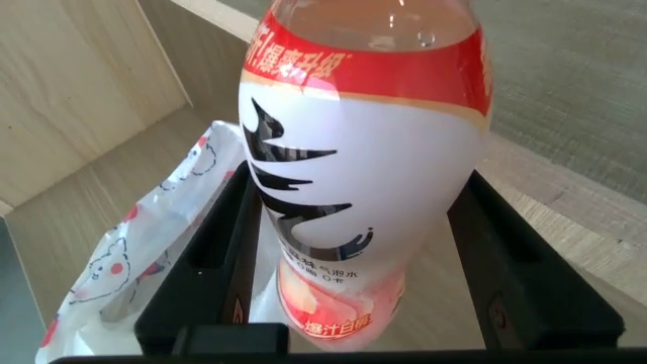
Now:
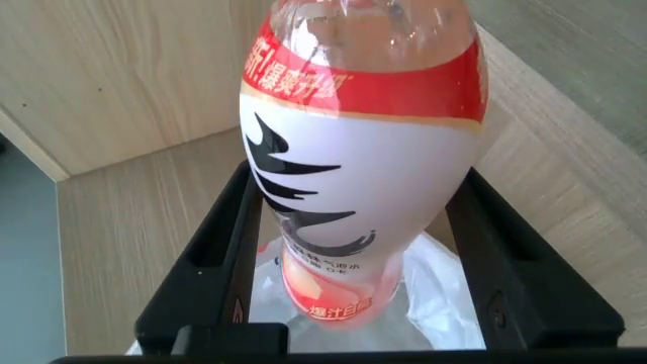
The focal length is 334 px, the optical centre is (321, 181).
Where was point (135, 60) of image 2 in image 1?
[29, 96]
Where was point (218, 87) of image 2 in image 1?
[109, 103]
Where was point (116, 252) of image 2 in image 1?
[61, 242]
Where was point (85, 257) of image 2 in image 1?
[37, 254]
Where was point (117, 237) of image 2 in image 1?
[60, 233]
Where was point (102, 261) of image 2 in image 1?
[51, 252]
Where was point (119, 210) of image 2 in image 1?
[58, 216]
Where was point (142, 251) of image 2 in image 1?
[81, 235]
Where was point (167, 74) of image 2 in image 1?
[60, 102]
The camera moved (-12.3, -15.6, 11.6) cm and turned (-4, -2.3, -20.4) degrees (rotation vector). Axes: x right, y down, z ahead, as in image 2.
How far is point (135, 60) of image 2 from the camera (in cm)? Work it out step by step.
Same point in image 1: (29, 96)
Lens distortion: small
With the camera's turn undone = (29, 96) rotated by (4, 2.3, 20.4) degrees = (95, -21)
Parallax in y = -21 − 60 = -81 px
Pixels from centre = -21 − 181 = -202 px
Depth = (focal length × move down − pixels from centre × move ahead) ÷ parallax = (334 × (-15.6) − (-202) × 11.6) ÷ (-81) = (-5210.4 − (-2343.2)) ÷ (-81) = -2867.2 ÷ (-81) = 35.4 cm
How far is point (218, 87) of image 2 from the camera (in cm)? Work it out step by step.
Same point in image 1: (109, 103)
Lens distortion: small
With the camera's turn undone = (109, 103) rotated by (4, 2.3, 20.4) degrees = (166, 13)
Parallax in y = 13 − 87 = -74 px
Pixels from centre = 13 − 181 = -168 px
Depth = (focal length × move down − pixels from centre × move ahead) ÷ parallax = (334 × (-15.6) − (-168) × 11.6) ÷ (-74) = (-5210.4 − (-1948.8)) ÷ (-74) = -3261.6 ÷ (-74) = 44.1 cm
